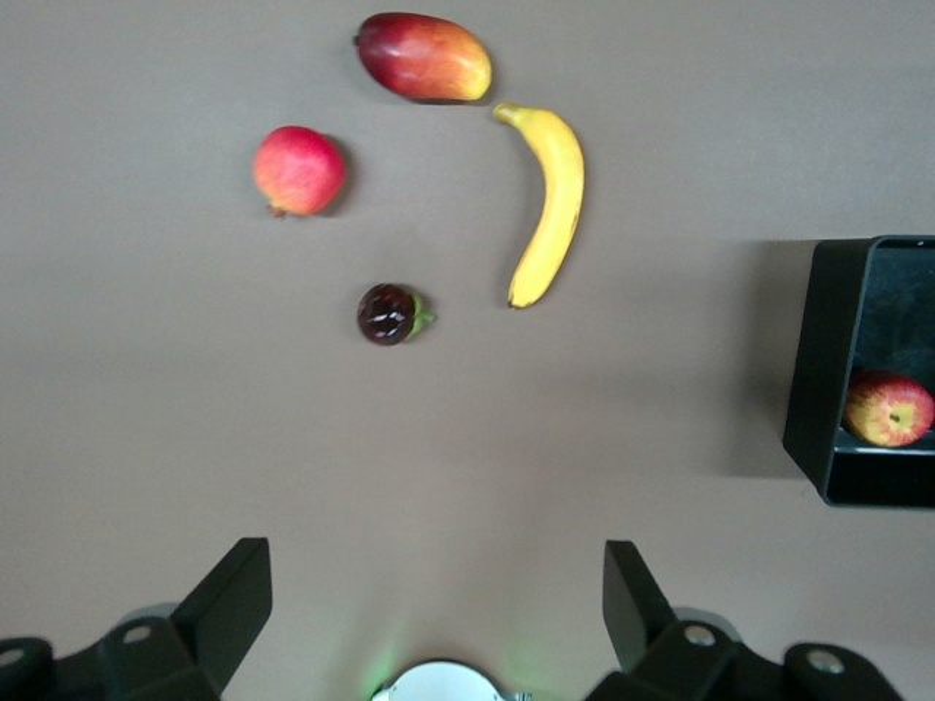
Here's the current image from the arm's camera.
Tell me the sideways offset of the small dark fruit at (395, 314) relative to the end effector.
Just about 6.4 cm left.

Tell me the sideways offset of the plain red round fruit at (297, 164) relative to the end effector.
Just about 14.5 cm left.

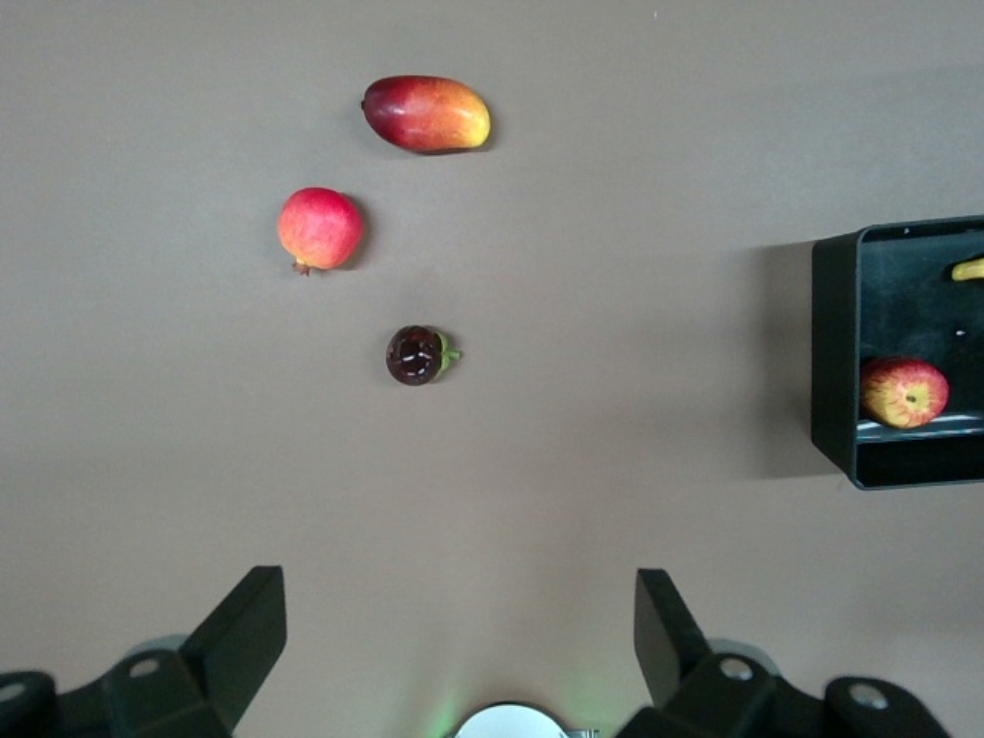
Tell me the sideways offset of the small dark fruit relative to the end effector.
Just about 6.8 cm left.

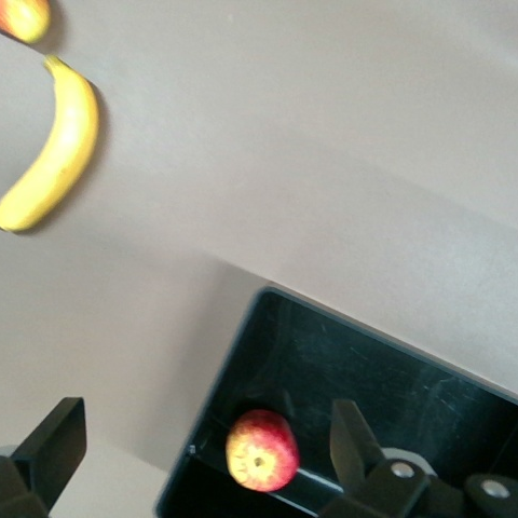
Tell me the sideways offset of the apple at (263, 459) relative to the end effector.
Just about 3.8 cm right.

